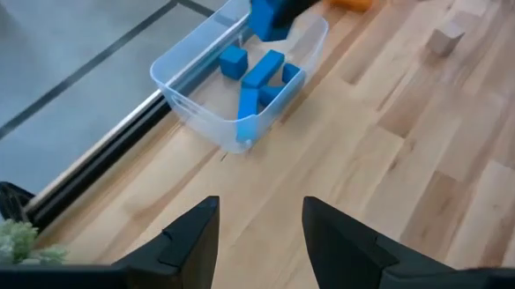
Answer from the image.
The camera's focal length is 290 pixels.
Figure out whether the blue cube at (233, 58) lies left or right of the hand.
Left
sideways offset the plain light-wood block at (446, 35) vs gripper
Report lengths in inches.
Right: 10.9 in
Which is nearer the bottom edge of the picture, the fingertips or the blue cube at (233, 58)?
The fingertips
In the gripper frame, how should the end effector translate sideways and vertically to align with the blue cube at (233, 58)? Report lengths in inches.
Left: 0.8 in and up: 2.1 in
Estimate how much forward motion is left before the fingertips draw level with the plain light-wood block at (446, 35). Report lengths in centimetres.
About 33.5 cm
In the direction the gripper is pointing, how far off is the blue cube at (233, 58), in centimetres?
About 32.7 cm
